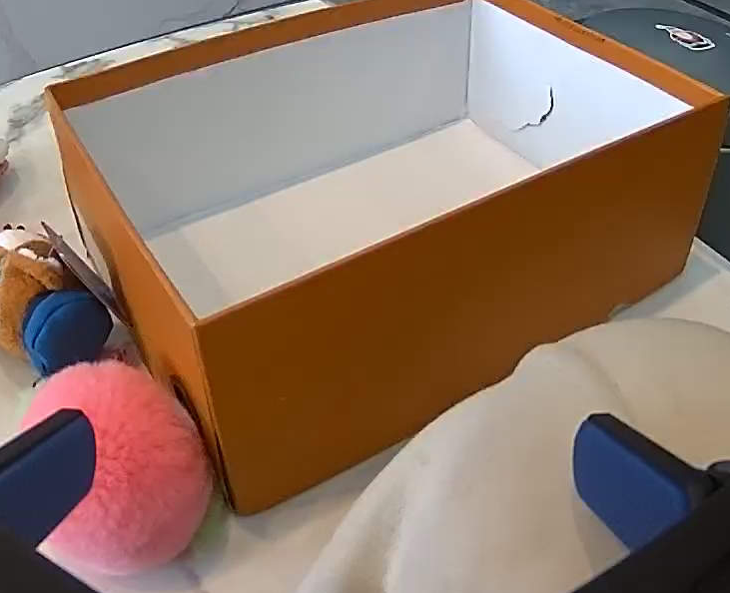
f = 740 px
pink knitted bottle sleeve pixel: not in this picture
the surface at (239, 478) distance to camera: 0.29 metres
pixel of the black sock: black sock not found
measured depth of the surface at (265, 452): 0.28 metres
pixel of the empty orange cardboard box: (409, 306)
